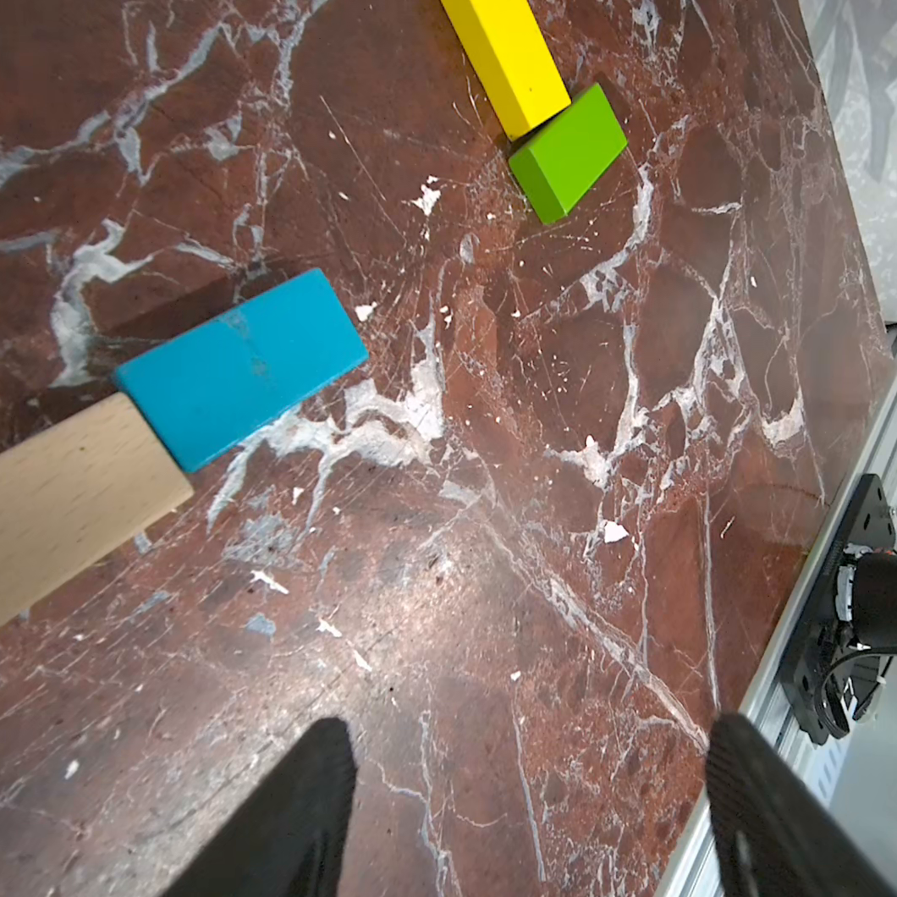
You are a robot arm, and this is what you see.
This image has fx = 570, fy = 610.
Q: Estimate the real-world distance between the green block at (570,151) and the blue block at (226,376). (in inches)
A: Roughly 6.5 inches.
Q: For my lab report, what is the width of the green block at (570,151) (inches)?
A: That'd be about 1.2 inches.
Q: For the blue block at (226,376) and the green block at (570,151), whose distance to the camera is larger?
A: The green block, I'd say.
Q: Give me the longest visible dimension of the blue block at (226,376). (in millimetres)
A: Roughly 59 millimetres.
